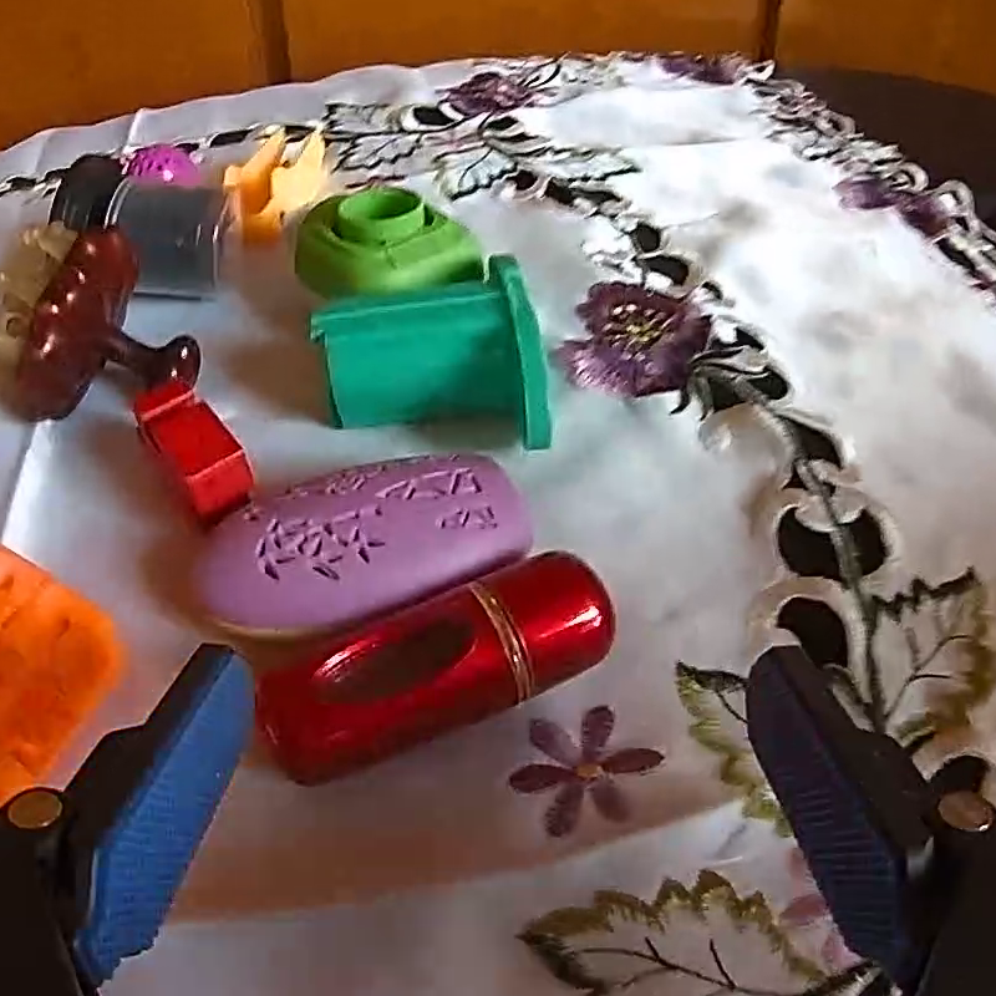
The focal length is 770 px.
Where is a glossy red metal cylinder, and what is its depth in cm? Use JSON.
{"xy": [435, 682], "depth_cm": 13.4}
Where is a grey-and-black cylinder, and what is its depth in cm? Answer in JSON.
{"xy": [161, 240], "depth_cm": 24.1}
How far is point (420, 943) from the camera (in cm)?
11.4
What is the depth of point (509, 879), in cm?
12.4
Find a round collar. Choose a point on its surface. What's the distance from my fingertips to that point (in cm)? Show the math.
Where the fingertips would meet: pixel (503, 653), depth ≈ 12.9 cm
Round collar: pixel (385, 240), depth ≈ 22.7 cm
Forward = object depth - fingertip depth = 22.7 - 12.9 = 9.8 cm
Right of the fingertips ≈ -3.5 cm
Down from the fingertips ≈ -9.8 cm
Straight-line distance = √(forward² + right² + down²) = √(9.8² + (-3.5)² + (-9.8)²) = 14.3 cm
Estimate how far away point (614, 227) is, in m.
0.298
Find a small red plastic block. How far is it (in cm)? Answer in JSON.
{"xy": [192, 446], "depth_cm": 16.8}
